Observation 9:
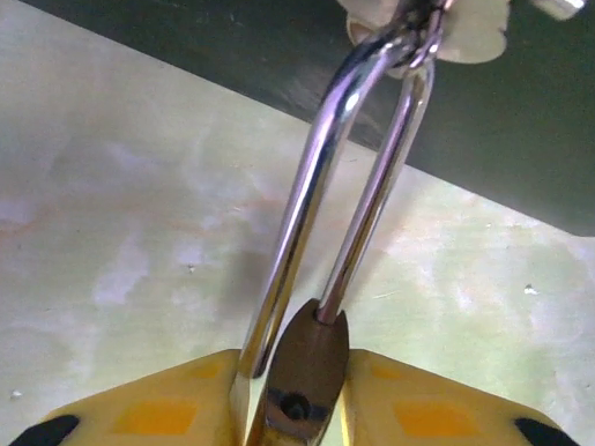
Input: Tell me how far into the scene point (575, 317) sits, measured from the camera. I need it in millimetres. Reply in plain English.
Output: About 148 mm.
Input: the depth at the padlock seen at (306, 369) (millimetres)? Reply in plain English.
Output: I'd say 81 mm.
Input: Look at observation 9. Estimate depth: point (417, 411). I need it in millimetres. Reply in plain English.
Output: It's 72 mm away.
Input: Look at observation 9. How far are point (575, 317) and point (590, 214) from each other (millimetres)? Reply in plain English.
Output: Looks like 44 mm.
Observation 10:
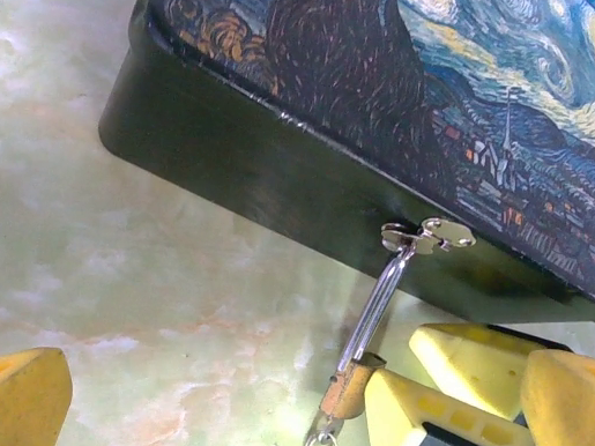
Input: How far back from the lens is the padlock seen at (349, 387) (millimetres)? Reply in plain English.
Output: I'd say 194 mm.
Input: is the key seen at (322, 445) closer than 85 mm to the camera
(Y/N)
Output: N.
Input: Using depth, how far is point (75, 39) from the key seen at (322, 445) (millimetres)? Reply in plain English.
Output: Best guess: 205 mm.
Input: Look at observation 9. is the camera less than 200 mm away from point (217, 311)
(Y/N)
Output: Y.
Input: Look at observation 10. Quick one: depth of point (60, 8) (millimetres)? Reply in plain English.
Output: About 183 mm.
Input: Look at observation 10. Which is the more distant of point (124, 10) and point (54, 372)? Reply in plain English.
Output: Point (124, 10) sits farther back.
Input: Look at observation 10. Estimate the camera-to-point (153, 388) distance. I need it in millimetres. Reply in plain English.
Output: 174 mm, roughly.
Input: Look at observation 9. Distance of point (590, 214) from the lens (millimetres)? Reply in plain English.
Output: Estimated at 121 mm.
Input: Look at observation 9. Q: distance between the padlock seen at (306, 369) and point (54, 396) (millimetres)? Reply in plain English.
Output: Straight line: 50 mm.
